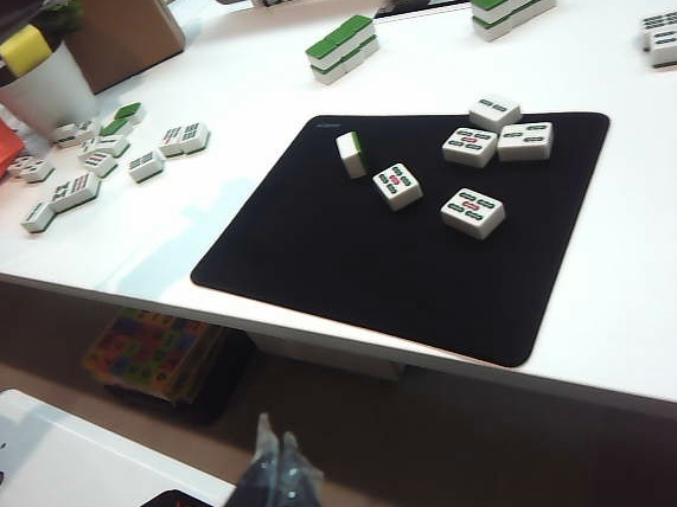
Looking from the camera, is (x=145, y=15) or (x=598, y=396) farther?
(x=145, y=15)

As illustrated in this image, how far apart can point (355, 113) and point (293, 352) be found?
841 millimetres

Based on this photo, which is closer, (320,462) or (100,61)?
(100,61)

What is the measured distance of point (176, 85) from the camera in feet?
3.204

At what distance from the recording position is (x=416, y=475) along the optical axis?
1131mm

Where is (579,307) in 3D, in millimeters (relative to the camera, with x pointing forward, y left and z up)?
(400, -176, -39)

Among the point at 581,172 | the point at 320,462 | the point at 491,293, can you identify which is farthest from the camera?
the point at 320,462

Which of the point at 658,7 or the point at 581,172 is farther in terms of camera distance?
the point at 658,7

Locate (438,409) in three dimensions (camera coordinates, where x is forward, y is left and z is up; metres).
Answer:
(1.208, -0.220, -0.345)

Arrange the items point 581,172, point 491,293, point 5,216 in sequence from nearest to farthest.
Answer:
point 491,293, point 581,172, point 5,216

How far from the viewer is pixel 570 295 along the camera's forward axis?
41.0 centimetres

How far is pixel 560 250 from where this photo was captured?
43.7 centimetres

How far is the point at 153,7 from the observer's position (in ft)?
3.322

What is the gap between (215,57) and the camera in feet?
3.280

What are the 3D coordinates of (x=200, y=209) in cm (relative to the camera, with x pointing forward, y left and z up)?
(67.3, 17.3, 5.6)

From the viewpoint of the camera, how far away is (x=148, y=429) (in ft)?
4.777

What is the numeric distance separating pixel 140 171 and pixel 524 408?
88.8cm

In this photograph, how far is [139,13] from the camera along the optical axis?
1014 millimetres

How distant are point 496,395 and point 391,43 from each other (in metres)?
0.780

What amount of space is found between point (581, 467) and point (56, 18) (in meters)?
1.263

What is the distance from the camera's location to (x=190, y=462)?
134.3 centimetres

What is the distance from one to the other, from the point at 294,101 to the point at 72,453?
521 mm

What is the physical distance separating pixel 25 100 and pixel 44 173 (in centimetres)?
13.7
